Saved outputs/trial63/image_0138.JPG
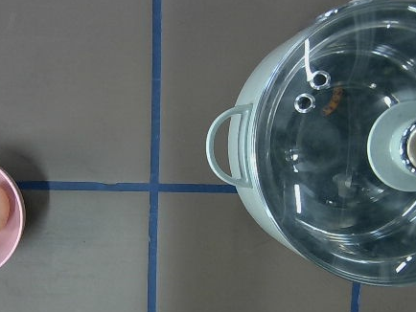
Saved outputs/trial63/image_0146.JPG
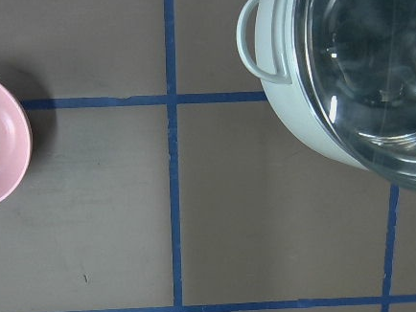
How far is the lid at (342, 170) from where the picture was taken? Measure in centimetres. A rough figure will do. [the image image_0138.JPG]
47 cm
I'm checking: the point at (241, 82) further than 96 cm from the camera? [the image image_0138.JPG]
No
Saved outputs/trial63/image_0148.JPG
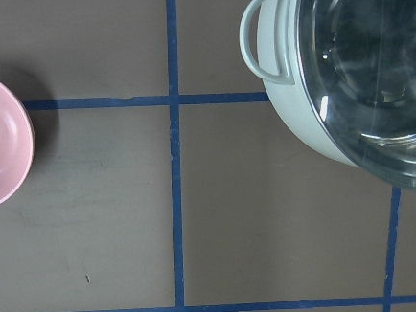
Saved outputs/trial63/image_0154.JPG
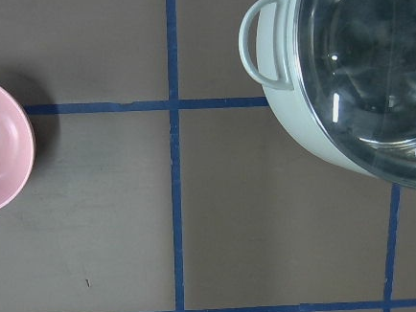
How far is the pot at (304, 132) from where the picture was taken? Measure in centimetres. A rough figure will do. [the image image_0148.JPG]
40 cm
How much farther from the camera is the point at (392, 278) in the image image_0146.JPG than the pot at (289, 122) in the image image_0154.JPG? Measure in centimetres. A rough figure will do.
12 cm
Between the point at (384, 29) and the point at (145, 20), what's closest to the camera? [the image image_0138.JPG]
The point at (384, 29)
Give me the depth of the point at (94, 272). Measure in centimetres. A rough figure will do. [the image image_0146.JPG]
48 cm
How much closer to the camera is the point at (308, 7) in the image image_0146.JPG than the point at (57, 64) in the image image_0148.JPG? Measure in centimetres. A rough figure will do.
11 cm
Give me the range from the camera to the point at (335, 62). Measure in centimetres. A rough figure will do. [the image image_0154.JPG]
43 cm
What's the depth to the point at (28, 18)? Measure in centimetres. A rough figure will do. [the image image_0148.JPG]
43 cm
